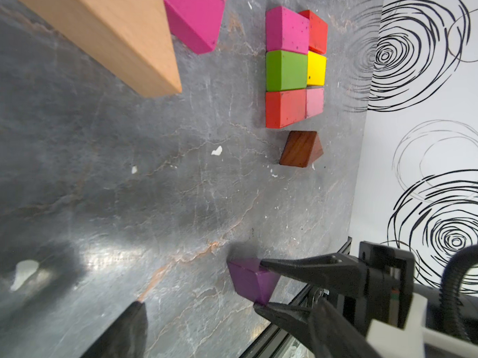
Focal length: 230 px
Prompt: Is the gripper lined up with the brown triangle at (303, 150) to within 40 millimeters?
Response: no

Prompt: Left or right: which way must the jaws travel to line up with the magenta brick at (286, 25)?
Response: right

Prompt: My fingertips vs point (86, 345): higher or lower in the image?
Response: higher

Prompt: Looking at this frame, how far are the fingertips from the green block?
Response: roughly 183 millimeters

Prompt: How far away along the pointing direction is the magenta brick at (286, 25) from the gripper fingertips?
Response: roughly 161 millimeters

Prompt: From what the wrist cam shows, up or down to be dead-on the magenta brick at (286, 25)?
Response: up

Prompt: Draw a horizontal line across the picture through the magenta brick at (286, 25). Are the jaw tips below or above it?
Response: below

